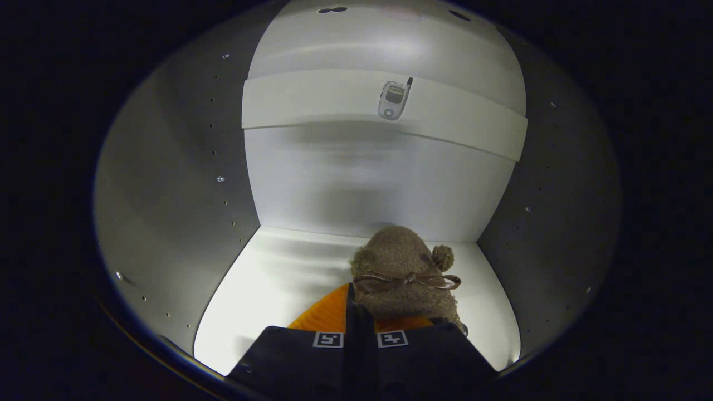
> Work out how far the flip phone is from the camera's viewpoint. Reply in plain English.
0.14 m from the camera.
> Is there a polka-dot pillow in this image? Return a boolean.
False
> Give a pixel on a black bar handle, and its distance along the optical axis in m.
I can't spot any black bar handle.
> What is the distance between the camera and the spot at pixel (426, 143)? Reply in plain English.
0.16 m, roughly.
